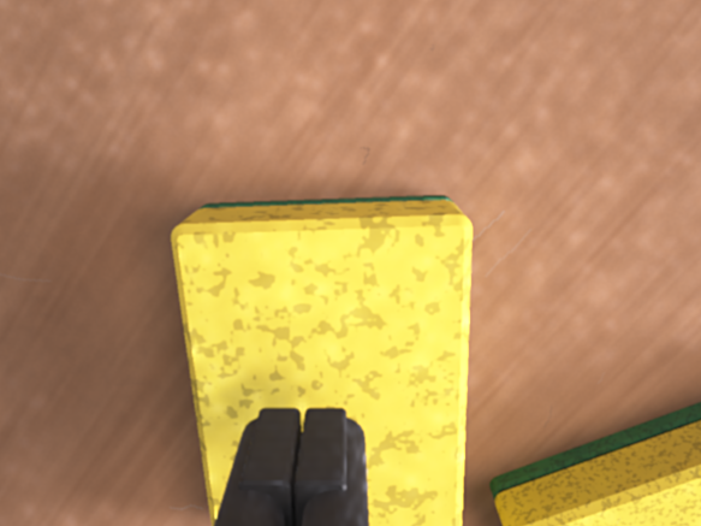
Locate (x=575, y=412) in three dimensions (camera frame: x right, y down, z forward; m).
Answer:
(0.068, 0.045, 0.164)

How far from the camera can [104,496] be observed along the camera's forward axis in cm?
17.4

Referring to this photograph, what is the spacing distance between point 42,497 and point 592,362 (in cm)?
17.8

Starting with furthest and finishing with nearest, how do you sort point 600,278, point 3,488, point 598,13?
point 3,488
point 600,278
point 598,13

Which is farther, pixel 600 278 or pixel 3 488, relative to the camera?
pixel 3 488

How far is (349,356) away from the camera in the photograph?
129mm

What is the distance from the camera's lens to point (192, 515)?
0.579ft

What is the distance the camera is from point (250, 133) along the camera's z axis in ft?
0.45

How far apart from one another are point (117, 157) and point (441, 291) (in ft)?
0.30

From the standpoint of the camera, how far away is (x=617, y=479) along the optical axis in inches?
5.89

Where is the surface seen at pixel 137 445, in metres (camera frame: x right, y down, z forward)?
(-0.067, 0.057, 0.168)

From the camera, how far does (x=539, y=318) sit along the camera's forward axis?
0.506 ft

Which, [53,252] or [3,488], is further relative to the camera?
[3,488]

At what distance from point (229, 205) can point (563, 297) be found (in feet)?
0.31

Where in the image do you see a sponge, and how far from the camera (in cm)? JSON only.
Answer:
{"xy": [337, 340], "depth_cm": 12.7}

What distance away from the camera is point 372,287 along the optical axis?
0.404ft

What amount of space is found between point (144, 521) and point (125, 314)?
0.07 m

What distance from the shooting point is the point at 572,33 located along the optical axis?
13.1 cm
